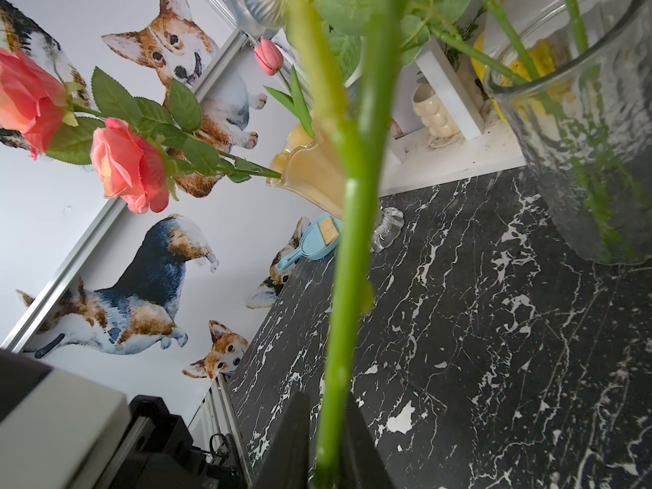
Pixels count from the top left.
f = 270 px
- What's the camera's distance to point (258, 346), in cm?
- 65.5 cm
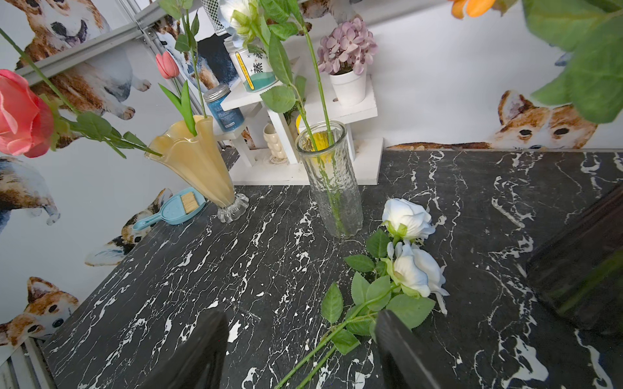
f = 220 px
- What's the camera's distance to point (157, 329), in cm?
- 43.2 cm
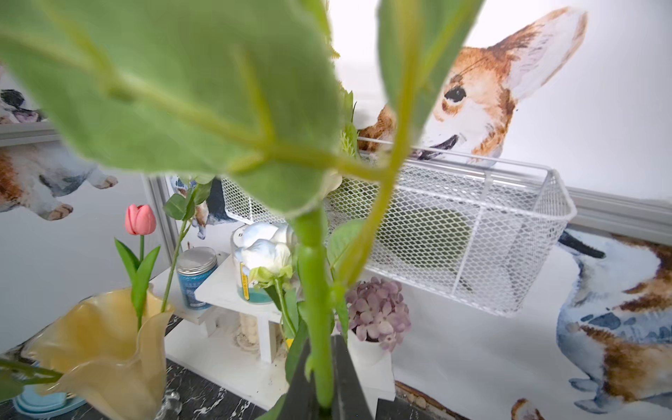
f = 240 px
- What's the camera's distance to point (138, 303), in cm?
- 34.5 cm
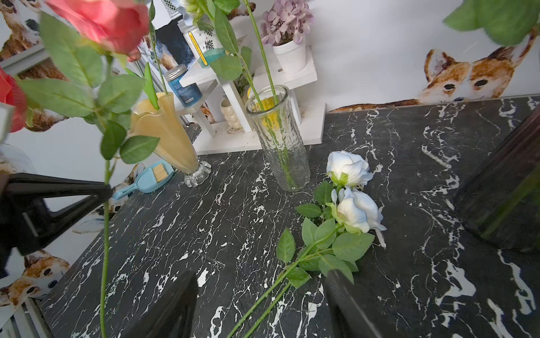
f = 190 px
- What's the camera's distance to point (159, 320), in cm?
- 6.3 cm
